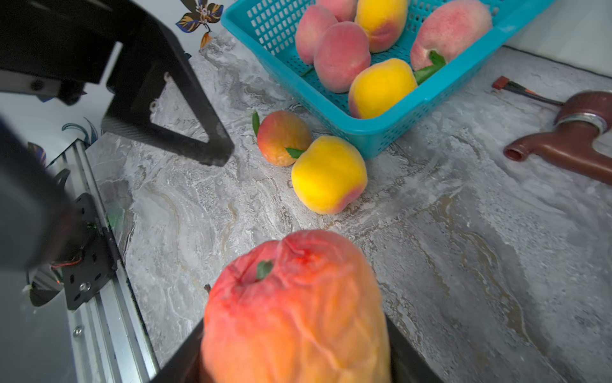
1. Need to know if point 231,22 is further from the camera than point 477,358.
Yes
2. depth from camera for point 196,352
Approx. 2.5 inches
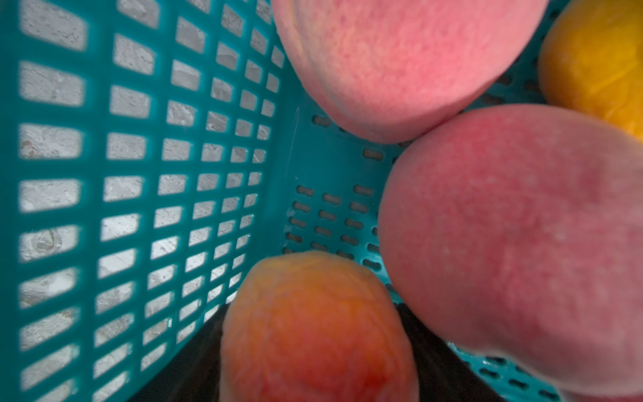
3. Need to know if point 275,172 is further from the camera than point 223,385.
Yes
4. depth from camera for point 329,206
Approx. 4.9 inches
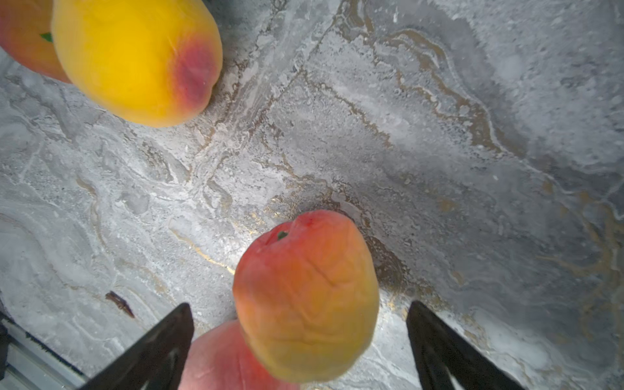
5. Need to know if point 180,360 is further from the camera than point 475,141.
No
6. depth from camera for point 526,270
Approx. 4.6 inches
